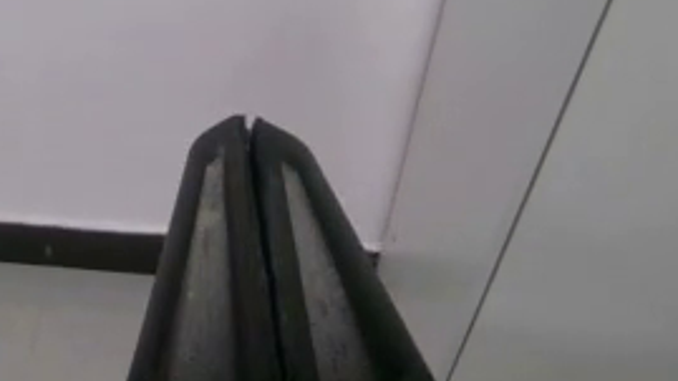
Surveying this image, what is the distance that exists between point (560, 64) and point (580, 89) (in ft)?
0.060

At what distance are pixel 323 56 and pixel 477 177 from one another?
0.209 metres

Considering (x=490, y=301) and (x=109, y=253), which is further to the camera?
(x=109, y=253)

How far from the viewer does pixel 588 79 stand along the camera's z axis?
1.498 feet

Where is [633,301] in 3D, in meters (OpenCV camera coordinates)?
(0.194, 0.075, 0.599)

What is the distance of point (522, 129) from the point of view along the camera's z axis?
0.519 metres

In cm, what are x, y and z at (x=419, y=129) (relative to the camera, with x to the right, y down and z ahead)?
(6.8, -5.4, 75.9)

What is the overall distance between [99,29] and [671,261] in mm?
472

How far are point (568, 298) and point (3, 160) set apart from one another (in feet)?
1.741

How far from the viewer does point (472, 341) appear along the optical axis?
62.2 cm

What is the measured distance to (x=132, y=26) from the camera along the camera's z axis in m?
0.691

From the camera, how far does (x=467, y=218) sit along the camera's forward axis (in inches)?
24.11

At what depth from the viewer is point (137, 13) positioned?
68.4 centimetres

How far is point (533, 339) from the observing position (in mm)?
625

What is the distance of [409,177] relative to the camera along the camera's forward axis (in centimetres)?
78.4

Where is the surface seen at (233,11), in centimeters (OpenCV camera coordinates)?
(-9.2, -15.3, 69.3)

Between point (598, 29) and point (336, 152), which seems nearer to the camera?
point (598, 29)

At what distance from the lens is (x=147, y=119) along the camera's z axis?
761mm

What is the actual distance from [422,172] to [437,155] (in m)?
0.045

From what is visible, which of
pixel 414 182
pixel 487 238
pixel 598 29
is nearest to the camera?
pixel 598 29

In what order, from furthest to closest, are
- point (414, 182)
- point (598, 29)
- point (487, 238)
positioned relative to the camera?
point (414, 182) > point (487, 238) > point (598, 29)

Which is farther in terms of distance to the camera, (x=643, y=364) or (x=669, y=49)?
(x=643, y=364)

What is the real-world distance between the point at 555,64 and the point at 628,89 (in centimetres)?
3.9
